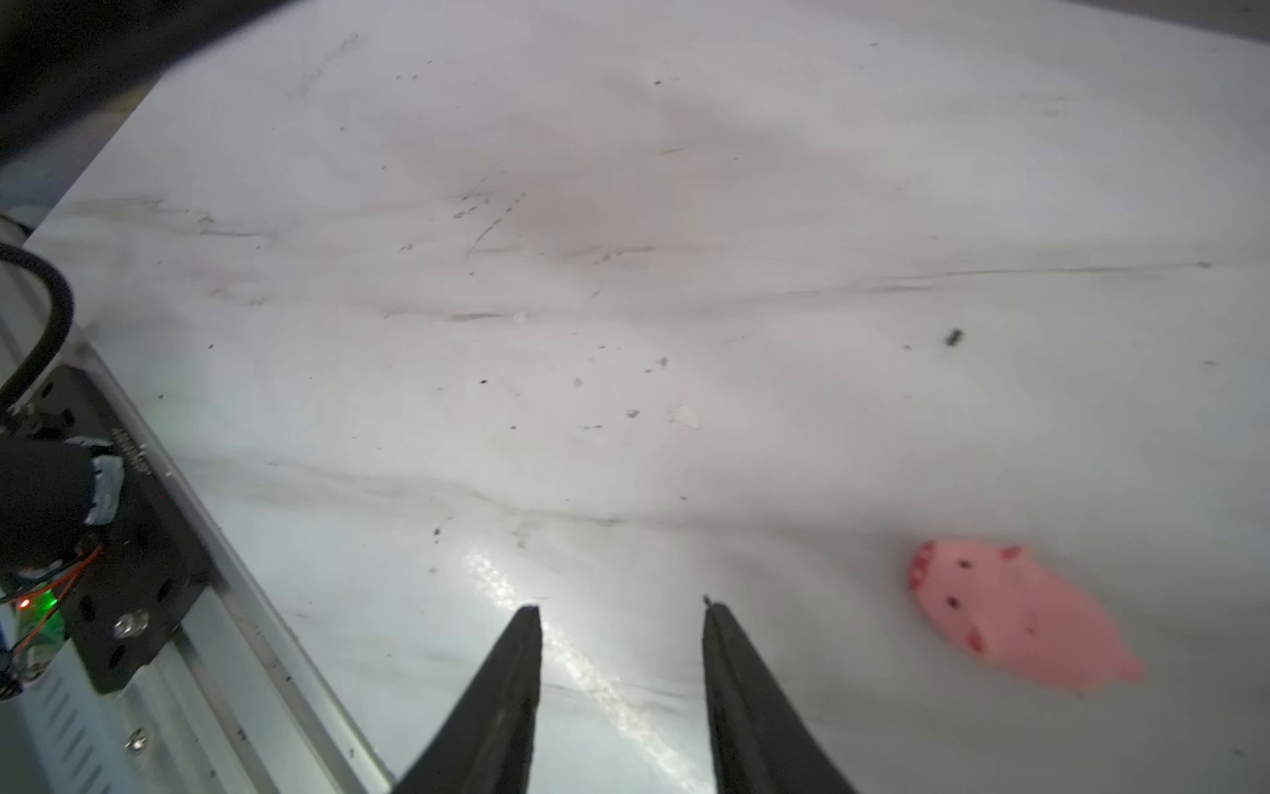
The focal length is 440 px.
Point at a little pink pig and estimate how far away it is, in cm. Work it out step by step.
Position in the image: (999, 605)
Edge pixels: (994, 664), (1057, 576)
Size in the image = √((1057 − 994)² + (664 − 576)²) = 108 px
Real size ≈ 3.0 cm
Depth = focal length × real size / size in the image = 440 × 3.0 / 108 = 12.2 cm
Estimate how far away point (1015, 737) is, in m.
0.138
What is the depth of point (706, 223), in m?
0.212
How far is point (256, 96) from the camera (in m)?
0.332
